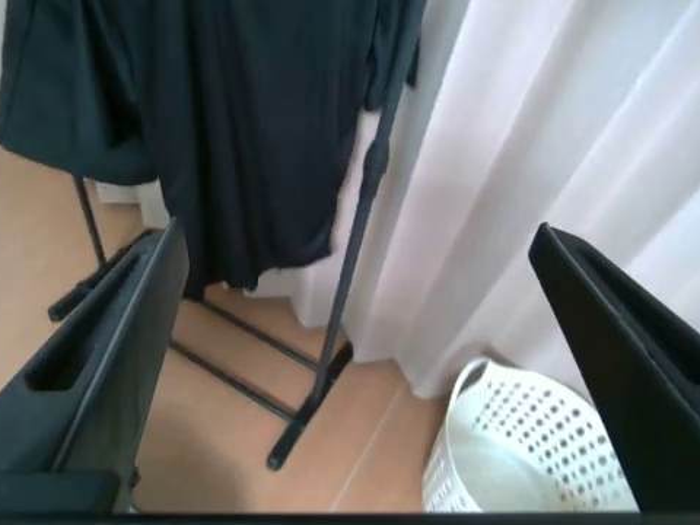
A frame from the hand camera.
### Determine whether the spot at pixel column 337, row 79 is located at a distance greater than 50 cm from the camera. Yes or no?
Yes.

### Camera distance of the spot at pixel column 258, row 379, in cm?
124 cm.

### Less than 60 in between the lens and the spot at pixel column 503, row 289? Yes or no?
Yes.

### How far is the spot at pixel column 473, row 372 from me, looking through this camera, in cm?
107 cm.

